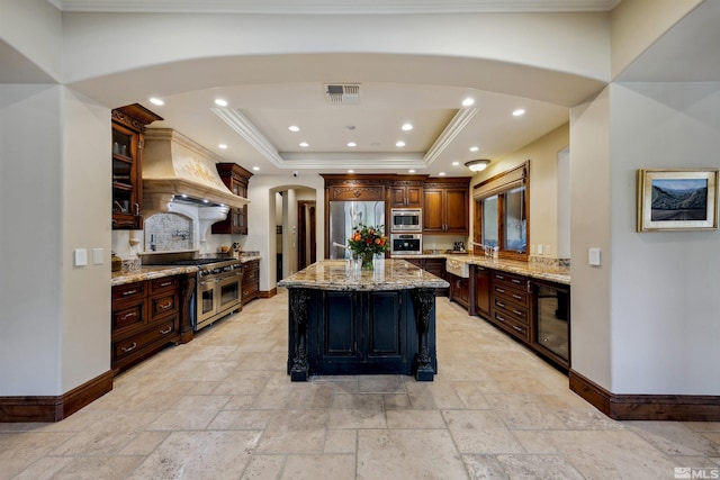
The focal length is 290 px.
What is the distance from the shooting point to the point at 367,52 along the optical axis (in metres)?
2.02

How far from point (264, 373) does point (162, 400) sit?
80 cm

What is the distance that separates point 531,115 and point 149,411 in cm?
451

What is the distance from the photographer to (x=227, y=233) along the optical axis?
5418 mm

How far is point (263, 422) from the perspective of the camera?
2.01 metres

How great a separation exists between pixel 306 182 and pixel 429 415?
511 cm

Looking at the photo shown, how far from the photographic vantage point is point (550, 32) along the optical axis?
2057 millimetres

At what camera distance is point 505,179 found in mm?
4863

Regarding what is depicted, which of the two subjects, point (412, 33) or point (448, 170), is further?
point (448, 170)

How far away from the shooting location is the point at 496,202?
17.9 ft

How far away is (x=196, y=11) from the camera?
6.65 ft

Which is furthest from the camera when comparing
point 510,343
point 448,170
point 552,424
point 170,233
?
point 448,170

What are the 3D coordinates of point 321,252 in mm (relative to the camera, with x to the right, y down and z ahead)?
(-841, 268, 6375)

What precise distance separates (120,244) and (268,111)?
91.7 inches

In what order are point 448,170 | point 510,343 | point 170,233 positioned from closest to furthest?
point 510,343
point 170,233
point 448,170

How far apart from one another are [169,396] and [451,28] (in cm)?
349

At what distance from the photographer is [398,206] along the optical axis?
6395 millimetres

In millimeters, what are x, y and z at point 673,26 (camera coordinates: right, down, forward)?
(1712, -1168, 1607)

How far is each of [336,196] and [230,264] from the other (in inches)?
102

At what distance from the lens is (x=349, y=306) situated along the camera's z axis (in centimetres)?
271

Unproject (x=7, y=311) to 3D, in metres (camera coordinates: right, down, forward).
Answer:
(-2.47, 0.51, 2.06)

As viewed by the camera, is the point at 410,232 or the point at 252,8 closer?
the point at 252,8

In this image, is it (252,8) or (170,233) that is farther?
(170,233)
